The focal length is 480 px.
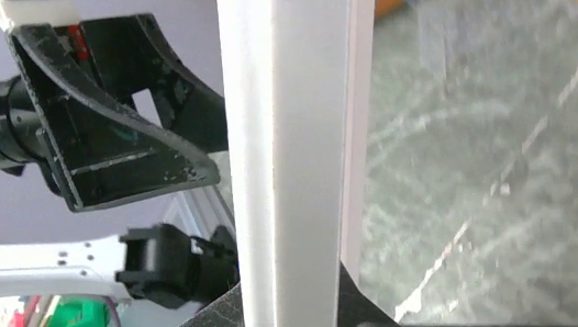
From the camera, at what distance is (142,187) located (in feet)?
0.887

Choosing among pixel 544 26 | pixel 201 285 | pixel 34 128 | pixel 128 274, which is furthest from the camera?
pixel 201 285

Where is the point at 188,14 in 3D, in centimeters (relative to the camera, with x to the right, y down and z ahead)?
(-14.7, -21.9, 73.6)

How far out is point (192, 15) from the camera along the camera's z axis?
0.739 m

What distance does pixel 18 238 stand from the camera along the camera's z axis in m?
0.789

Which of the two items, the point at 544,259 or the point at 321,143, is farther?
the point at 544,259

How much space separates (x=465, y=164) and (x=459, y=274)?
0.099 m

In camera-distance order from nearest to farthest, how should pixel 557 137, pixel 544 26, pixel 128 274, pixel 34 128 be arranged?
pixel 34 128
pixel 557 137
pixel 544 26
pixel 128 274

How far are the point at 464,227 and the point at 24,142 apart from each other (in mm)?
332

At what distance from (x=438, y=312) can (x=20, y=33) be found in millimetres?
347

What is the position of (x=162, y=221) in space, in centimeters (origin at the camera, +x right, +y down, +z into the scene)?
(-23.3, 10.8, 89.5)

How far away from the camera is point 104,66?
30.8cm

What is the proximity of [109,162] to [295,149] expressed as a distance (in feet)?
0.749

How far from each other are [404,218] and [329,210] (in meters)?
0.395

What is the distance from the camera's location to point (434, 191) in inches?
16.91

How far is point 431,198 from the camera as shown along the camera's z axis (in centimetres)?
43.0

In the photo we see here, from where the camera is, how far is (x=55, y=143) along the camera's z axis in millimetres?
263

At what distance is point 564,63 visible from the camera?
1.213 ft

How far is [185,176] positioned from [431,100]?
29.4 cm

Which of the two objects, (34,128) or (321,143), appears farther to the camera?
(34,128)

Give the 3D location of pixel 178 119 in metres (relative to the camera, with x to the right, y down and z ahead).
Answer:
(-0.076, -0.030, 0.340)

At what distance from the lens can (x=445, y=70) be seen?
1.537 feet
